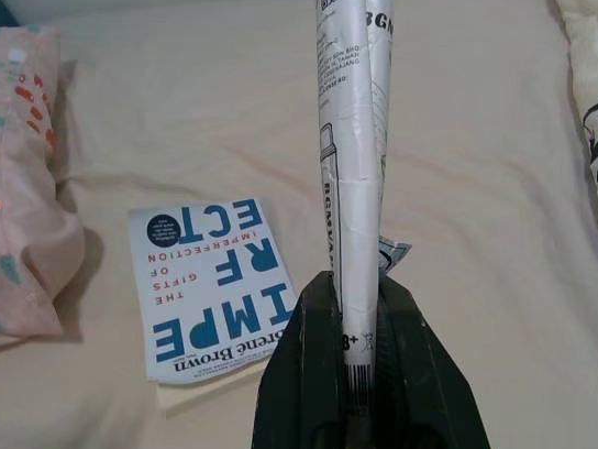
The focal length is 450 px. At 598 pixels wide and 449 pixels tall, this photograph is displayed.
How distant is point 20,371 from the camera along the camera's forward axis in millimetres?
449

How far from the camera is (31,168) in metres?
0.487

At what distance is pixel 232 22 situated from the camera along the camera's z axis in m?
0.847

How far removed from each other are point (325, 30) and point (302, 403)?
7.9cm

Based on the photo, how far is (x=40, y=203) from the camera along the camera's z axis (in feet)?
1.483

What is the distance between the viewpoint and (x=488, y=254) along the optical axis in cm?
40.3

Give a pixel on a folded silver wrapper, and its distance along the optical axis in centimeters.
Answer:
(352, 137), 9.0 centimeters

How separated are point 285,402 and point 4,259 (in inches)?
16.90

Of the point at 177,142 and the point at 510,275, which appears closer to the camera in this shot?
the point at 510,275

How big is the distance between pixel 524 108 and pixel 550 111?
0.027m

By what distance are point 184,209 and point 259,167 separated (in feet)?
0.403

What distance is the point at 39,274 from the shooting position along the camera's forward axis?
41.9 centimetres

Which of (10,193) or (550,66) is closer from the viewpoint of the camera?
(10,193)

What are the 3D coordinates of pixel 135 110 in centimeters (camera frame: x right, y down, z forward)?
(-25.6, -17.8, 70.7)

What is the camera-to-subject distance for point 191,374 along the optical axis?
37.2 cm

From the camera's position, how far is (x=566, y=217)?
0.402 metres

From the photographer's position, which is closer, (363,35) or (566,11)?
(363,35)

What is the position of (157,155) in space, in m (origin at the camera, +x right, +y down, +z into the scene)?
(-0.193, -0.094, 0.615)
